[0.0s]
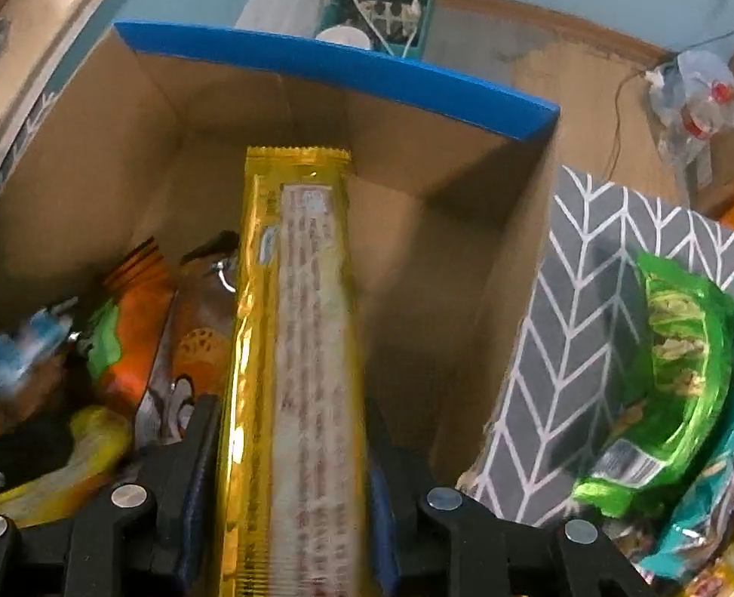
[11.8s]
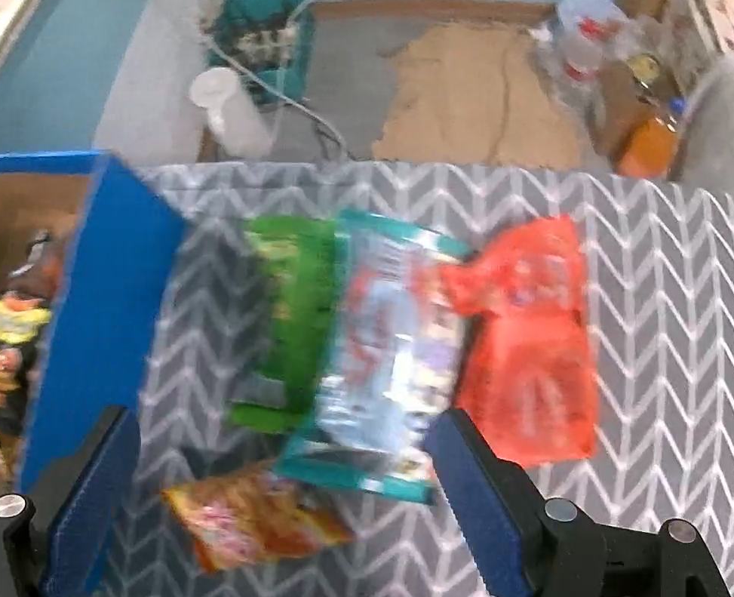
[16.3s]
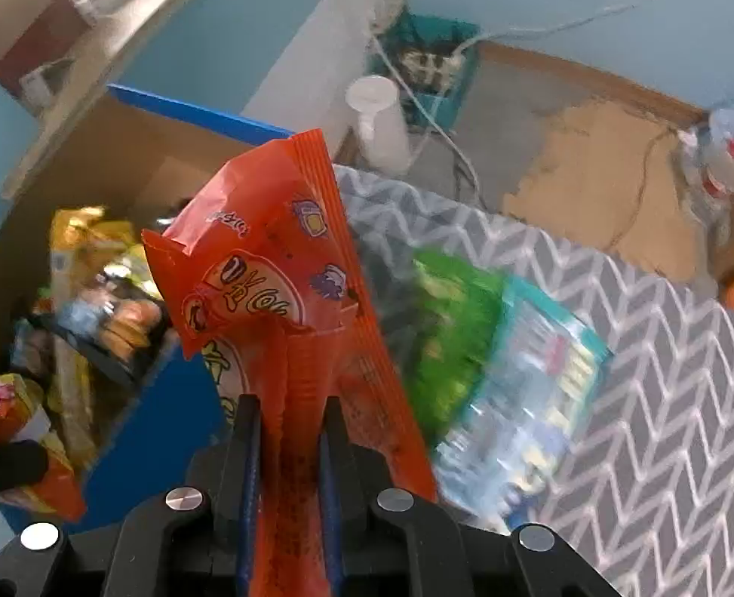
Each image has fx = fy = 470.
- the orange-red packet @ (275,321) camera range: 11.8 centimeters
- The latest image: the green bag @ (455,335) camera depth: 25.0 centimeters
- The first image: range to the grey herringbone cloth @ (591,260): 25.0 centimeters
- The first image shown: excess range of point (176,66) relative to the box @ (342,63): 3.6 centimeters
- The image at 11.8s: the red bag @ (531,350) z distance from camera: 24.4 centimeters
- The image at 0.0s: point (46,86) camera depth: 31.7 centimeters
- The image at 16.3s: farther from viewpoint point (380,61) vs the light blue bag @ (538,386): Point (380,61)
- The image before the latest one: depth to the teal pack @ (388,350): 24.5 centimeters
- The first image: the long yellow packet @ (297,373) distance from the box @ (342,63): 13.5 centimeters
